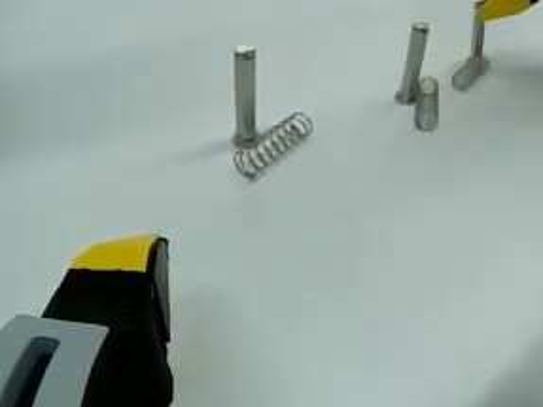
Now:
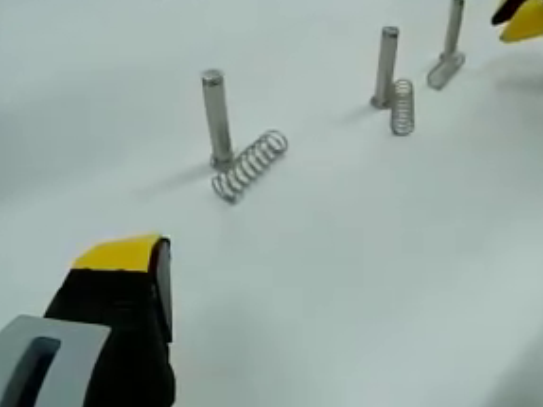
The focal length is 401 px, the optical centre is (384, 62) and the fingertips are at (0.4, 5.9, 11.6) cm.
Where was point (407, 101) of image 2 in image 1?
[432, 98]
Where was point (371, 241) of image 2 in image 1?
[391, 227]
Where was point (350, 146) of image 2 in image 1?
[373, 136]
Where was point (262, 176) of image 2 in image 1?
[284, 157]
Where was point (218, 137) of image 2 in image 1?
[243, 115]
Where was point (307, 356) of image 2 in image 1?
[319, 338]
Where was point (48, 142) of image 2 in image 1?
[66, 110]
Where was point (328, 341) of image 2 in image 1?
[341, 324]
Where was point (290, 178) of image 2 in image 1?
[312, 161]
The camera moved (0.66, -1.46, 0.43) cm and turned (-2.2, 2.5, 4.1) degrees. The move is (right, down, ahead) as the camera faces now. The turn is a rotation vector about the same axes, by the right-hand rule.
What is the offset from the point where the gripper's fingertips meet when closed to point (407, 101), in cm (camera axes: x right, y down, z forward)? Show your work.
Same point in image 1: (432, 98)
Lens distortion: small
With the camera's turn undone = (432, 98) rotated by (2.2, -2.5, -4.1) degrees = (416, 80)
Shift in y = 80 - 101 = -21 px
Pixels from centre = 80 - 62 = 18 px
Depth = (focal length * move down - pixels from centre * move ahead) / shift = (401 * (-1.46) - 18 * 0.43) / (-21) = (-585.46 - 7.74) / (-21) = -593.2 / (-21) = 28.2 cm
Right of the camera = (x - centre x) * depth / focal length = (407 - 384) * 28.2 / 401 = 1.6 cm
Down from the camera = (y - centre y) * depth / focal length = (101 - 62) * 28.2 / 401 = 2.7 cm
From the fingertips = (right, down, depth) - fingertips = (1.6, 2.7, 28.2) - (0.4, 5.9, 11.6) = (1.2, -3.2, 16.6) cm
Between the fingers? no
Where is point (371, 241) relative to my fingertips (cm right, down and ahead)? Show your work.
Same point in image 1: (391, 227)
Lens distortion: too large to triangulate
Depth by eye ≈ 17.9 cm
Right of the camera ≈ -0.6 cm
Down from the camera ≈ 8.6 cm
From the fingertips = (right, down, depth) - fingertips = (-0.6, 8.6, 17.9) - (0.4, 5.9, 11.6) = (-1.0, 2.7, 6.3) cm
Between the fingers? no
